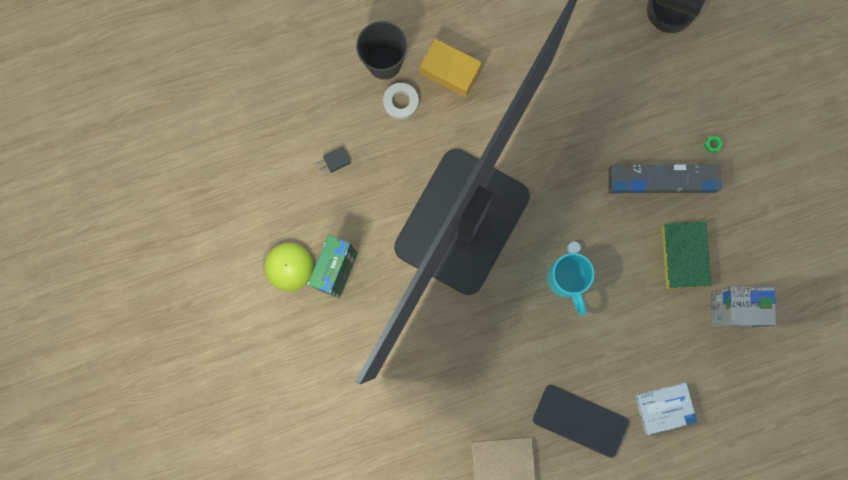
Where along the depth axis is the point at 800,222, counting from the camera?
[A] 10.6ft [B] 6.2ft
B
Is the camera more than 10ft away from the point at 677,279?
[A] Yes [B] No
B
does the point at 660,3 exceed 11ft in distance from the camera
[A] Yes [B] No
B
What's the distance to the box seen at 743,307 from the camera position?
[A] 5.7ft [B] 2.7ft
A
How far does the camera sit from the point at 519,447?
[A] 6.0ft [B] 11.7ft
A
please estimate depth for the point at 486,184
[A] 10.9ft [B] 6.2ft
B
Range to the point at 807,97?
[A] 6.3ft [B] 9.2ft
A
